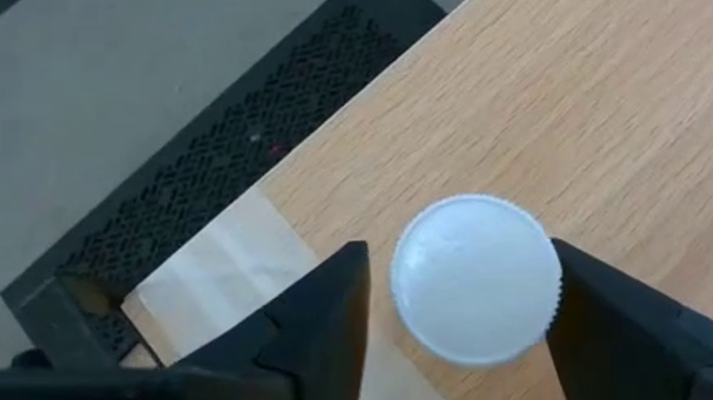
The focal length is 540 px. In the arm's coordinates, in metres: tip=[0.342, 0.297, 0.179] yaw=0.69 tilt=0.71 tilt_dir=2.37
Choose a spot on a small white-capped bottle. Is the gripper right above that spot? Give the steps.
Small white-capped bottle: pixel (476, 279)
Where the gripper would land: (452, 264)
Offset right in the image: about 0.003 m
Offset up in the image: about -0.008 m
Image right, in the arm's axes = (cos(yaw), sin(yaw)) = (cos(0.69), sin(0.69)) = (0.771, 0.637)
Image up, in the arm's axes = (-sin(yaw), cos(yaw)) = (-0.637, 0.771)
Move = offset right * image right + offset up * image up = 0.003 * (0.771, 0.637) + (-0.008) * (-0.637, 0.771) = (0.007, -0.004) m
Goal = tip + move = (0.342, 0.297) + (0.007, -0.004) = (0.349, 0.293) m
Length of the move = sqrt(0.007^2 + (-0.004)^2) = 0.008 m
Lined up (within 0.02 m)? 0.008 < 0.02, so yes
